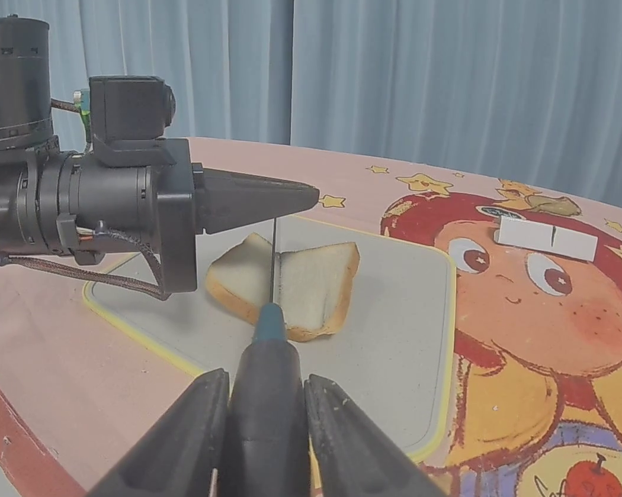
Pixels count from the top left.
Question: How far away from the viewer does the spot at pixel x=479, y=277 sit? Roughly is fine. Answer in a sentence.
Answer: The camera is 25 cm from the spot at pixel x=479, y=277.

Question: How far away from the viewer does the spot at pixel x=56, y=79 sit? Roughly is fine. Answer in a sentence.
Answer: The camera is 125 cm from the spot at pixel x=56, y=79.

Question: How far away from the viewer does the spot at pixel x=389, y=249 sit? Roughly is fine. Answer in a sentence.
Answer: The camera is 28 cm from the spot at pixel x=389, y=249.

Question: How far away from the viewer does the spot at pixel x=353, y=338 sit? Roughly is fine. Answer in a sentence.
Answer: The camera is 19 cm from the spot at pixel x=353, y=338.

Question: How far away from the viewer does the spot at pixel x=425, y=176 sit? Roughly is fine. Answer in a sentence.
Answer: The camera is 47 cm from the spot at pixel x=425, y=176.

